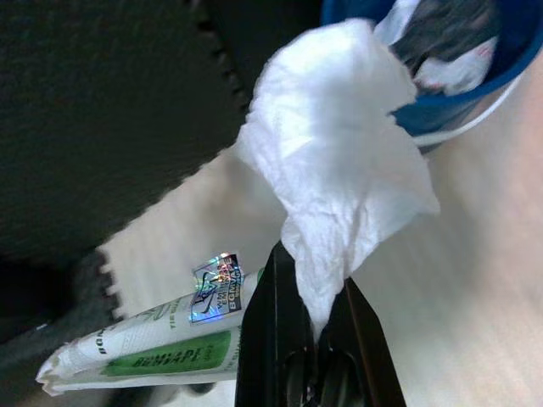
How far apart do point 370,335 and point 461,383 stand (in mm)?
651

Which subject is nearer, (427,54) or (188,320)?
(188,320)

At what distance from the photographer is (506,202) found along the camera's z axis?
626mm

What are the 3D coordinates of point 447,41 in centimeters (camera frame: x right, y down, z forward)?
(26.9, -24.0, 52.0)

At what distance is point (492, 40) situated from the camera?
50.7 cm

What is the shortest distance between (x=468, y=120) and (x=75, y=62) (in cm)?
57.2

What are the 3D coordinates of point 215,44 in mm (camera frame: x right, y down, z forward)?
(-87, -241, 534)

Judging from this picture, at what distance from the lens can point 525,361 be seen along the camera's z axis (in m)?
0.56

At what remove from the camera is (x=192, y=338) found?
126mm

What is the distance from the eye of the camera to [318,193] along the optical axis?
0.07 meters

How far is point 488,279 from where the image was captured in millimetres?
599

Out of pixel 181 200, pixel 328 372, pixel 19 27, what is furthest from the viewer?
pixel 181 200

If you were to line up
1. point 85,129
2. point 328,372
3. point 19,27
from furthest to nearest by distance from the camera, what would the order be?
point 85,129
point 19,27
point 328,372

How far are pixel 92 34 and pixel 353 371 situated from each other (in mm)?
457

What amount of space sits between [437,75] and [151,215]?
673 mm

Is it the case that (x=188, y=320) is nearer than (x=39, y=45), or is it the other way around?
(x=188, y=320)

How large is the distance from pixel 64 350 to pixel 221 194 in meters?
0.67

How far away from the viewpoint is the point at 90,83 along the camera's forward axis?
1.457 ft

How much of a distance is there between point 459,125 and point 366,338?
576 mm

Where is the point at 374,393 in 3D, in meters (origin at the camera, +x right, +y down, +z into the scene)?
(0.019, 0.036, 0.064)

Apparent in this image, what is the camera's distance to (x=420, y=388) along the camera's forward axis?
1.904 ft

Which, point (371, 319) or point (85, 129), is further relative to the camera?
point (85, 129)

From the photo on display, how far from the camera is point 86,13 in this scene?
37.7 centimetres
